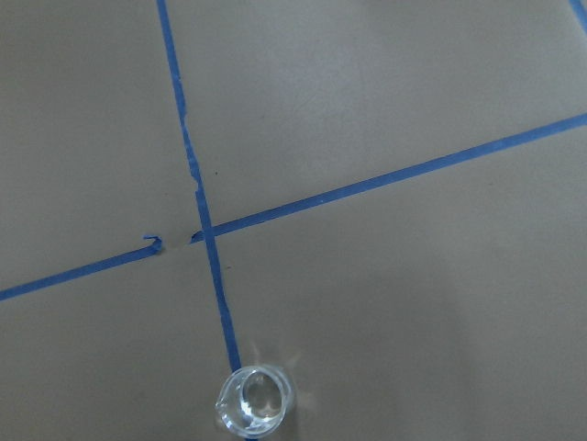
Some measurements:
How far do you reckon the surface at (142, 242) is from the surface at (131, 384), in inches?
5 inches

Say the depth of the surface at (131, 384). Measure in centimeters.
39 centimeters

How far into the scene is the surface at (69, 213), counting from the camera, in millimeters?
437 millimeters

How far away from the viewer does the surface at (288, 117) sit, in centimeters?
43 centimeters

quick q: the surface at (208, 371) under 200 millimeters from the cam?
nope

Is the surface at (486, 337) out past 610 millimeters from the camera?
nope

